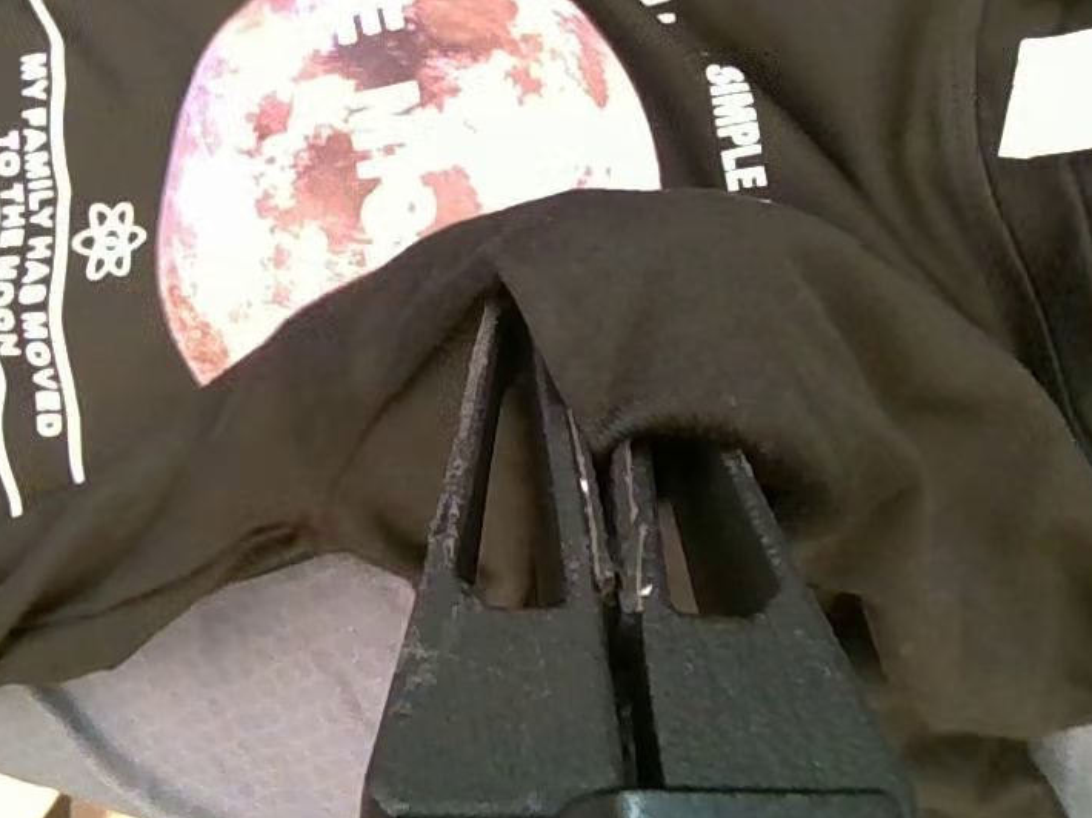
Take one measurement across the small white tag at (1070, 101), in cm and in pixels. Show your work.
Physical size ≈ 2.4 cm
Opposite edges: (1063, 36), (1077, 151)
Size in the image = √((1077 − 1063)² + (151 − 36)²) = 116 px
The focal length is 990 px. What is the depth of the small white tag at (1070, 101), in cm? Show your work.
Depth = focal length × physical size ÷ size in the image = 990 × 2.4 ÷ 116 = 20.5 cm
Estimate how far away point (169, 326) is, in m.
0.27
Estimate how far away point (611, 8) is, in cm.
22.8
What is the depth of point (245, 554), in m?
0.22
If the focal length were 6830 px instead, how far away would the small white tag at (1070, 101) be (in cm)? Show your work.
Depth = focal length × physical size ÷ size in the image = 6830 × 2.4 ÷ 116 = 141.3 cm
